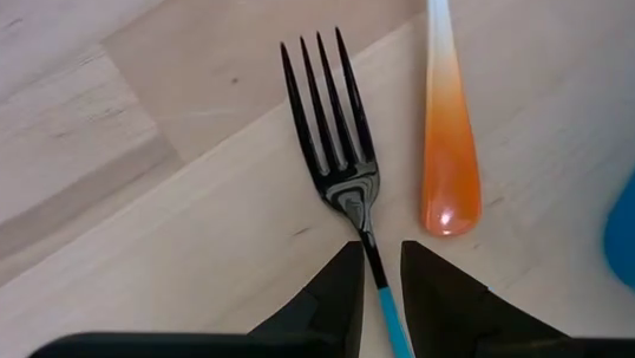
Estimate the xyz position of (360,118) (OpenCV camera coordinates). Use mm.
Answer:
(14, -20, 125)

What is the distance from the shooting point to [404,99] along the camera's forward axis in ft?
0.418

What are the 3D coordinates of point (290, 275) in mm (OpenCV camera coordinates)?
(-8, 31, 124)

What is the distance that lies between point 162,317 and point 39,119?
7.3cm

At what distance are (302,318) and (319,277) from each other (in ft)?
0.058

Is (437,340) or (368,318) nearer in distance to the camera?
(437,340)

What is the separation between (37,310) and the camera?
4.78 inches

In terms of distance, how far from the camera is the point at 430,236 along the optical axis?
12.5 centimetres

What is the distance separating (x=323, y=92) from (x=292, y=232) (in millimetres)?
47

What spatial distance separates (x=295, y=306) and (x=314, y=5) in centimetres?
10.1

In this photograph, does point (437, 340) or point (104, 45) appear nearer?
point (437, 340)

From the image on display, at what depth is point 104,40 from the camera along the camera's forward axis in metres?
0.127

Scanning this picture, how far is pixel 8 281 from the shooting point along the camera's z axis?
0.122 m

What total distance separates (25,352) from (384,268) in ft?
0.372

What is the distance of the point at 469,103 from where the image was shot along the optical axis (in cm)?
12.8

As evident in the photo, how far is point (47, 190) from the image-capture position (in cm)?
12.4

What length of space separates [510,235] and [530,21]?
0.247 ft

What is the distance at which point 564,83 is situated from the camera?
129mm

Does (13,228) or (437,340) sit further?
(13,228)

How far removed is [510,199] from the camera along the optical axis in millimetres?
126

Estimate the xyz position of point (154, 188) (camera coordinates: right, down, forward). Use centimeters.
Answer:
(-5.1, 0.3, 12.4)
